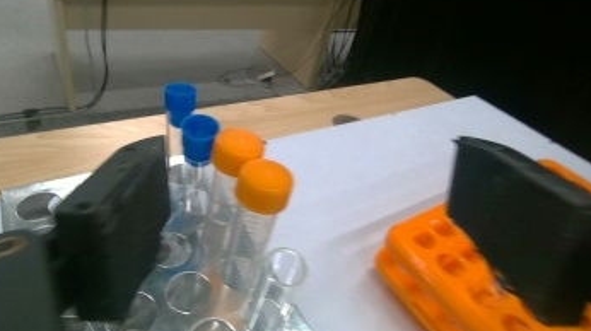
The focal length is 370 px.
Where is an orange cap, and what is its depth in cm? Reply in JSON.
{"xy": [265, 183], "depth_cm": 13.4}
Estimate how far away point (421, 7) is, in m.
1.33
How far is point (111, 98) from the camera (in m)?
1.63
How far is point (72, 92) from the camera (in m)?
1.51
